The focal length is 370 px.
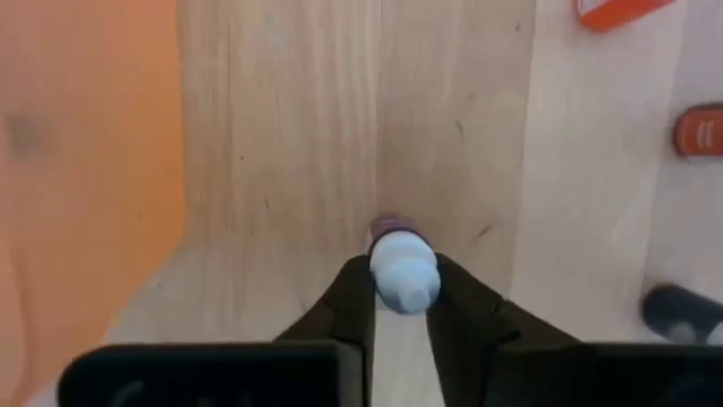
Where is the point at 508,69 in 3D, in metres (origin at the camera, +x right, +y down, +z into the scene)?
(0.044, -0.041, 0.110)

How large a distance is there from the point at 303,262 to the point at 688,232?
0.127m

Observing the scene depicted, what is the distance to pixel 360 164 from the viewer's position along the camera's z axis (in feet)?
0.370

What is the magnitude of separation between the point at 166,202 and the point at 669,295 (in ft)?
0.542

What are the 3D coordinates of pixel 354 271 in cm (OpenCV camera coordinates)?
(-0.2, 1.6, 8.9)

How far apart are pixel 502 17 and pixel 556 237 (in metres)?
0.071

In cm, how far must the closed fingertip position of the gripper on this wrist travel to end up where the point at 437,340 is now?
2.8

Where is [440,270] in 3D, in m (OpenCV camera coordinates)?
(0.019, 0.016, 0.089)

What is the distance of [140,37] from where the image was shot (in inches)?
4.17

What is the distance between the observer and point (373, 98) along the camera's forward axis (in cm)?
11.0

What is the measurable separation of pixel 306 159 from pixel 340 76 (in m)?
0.027

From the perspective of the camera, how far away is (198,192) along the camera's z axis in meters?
0.113

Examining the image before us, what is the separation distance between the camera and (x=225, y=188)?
11.3cm

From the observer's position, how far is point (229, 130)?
0.363 feet

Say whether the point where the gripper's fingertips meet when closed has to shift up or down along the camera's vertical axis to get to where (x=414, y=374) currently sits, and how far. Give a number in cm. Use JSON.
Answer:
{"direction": "down", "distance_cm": 3.9}

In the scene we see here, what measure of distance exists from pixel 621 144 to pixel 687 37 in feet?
0.118

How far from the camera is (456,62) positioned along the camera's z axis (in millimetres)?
109

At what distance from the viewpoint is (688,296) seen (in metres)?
0.116

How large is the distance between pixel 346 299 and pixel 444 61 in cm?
7.6

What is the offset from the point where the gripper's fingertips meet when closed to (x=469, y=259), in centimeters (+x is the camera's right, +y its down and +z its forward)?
(2.4, -0.1, 0.9)

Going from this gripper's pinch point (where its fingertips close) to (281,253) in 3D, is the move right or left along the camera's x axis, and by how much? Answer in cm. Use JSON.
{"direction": "left", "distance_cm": 3.7}

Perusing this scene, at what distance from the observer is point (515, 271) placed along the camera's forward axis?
0.119 m
